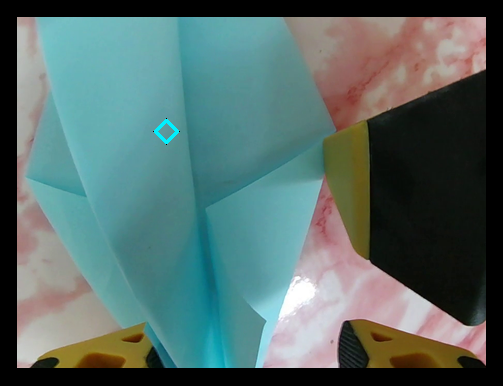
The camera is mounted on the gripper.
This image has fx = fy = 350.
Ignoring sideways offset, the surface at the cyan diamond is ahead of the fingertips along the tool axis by 0.031 m.
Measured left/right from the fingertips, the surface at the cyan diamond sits 0.018 m left.
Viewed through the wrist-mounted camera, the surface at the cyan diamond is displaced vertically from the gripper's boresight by 0.047 m up.
